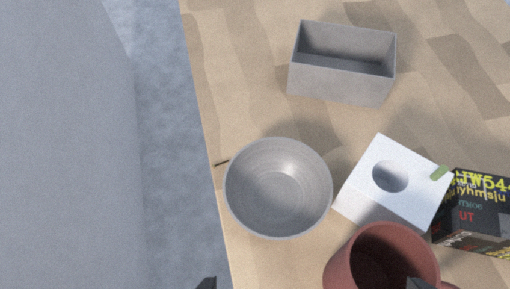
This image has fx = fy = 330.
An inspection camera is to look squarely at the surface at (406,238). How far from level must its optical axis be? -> 0 degrees
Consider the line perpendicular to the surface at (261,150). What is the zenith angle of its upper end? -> 64 degrees
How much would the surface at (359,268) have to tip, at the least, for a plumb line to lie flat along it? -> 90 degrees
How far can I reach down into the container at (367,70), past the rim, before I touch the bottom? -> 6 cm
